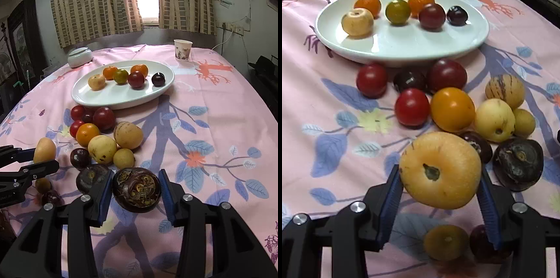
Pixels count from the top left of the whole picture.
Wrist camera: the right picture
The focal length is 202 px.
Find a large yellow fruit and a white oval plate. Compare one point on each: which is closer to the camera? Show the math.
Large yellow fruit: at (440, 169), depth ≈ 9.7 cm
White oval plate: at (406, 47), depth ≈ 24.4 cm
Comparison: 9.7 < 24.4
Closer: large yellow fruit
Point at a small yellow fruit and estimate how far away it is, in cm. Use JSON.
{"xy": [445, 242], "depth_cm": 10.3}
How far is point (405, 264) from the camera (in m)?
0.104
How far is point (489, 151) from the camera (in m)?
0.153
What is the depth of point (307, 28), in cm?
24.8
